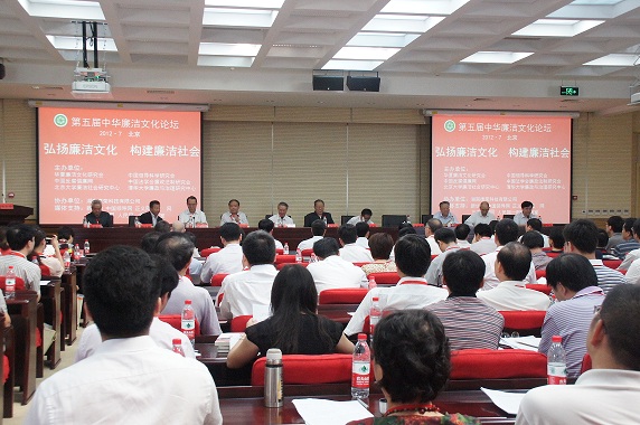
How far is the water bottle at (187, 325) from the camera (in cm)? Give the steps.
Endpoints: (191, 300), (191, 343)
Real size ≈ 21.2 cm
Size in the image = 343 − 300 = 43 px
Focal length ≈ 800 px
Depth = focal length × real size ÷ size in the image = 800 × 21.2 ÷ 43 = 394.4 cm
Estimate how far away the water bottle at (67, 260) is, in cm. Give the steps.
Endpoints: (66, 248), (66, 269)
Real size ≈ 21.7 cm
Size in the image = 269 − 248 = 21 px
Depth = focal length × real size ÷ size in the image = 800 × 21.7 ÷ 21 = 826.7 cm
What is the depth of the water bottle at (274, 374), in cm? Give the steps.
Endpoints: (273, 348), (273, 408)
Real size ≈ 20.7 cm
Size in the image = 408 − 348 = 60 px
Depth = focal length × real size ÷ size in the image = 800 × 20.7 ÷ 60 = 276.0 cm
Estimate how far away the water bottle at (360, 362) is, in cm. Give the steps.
Endpoints: (362, 333), (360, 399)
Real size ≈ 24.5 cm
Size in the image = √((362 − 360)² + (399 − 333)²) = 66 px
Depth = focal length × real size ÷ size in the image = 800 × 24.5 ÷ 66 = 297.0 cm
